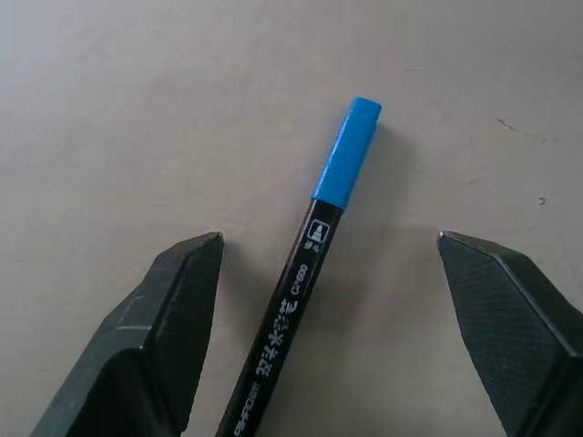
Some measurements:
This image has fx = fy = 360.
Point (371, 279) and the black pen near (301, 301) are 22 mm apart.
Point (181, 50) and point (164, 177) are 43 mm apart.
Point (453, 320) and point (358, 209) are 40 mm apart.
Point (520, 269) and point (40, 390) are 115 mm apart.
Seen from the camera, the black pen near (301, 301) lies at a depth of 91 mm.
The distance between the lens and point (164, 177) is 104 mm.
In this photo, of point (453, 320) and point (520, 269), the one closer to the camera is point (520, 269).
